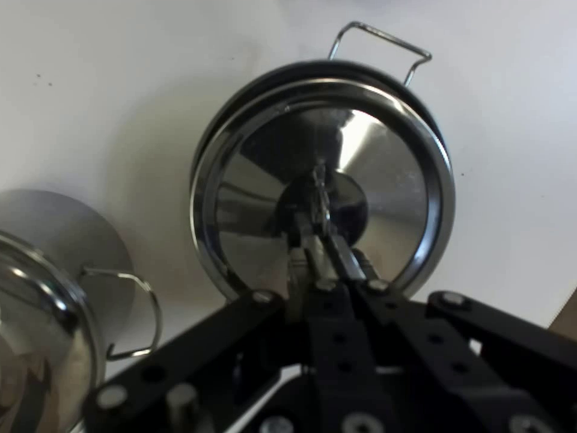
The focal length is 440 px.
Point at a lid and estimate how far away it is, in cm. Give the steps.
Location: (323, 115)
Opposite edges: (192, 180), (451, 176)
Span in pixels = √((451 − 192)² + (180 − 176)²) = 259 px
Real span ≈ 10.2 cm
Depth = focal length × real span ÷ span in pixels = 440 × 10.2 ÷ 259 = 17.3 cm
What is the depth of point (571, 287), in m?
0.213
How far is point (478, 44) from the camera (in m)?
0.188
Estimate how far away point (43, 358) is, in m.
0.149
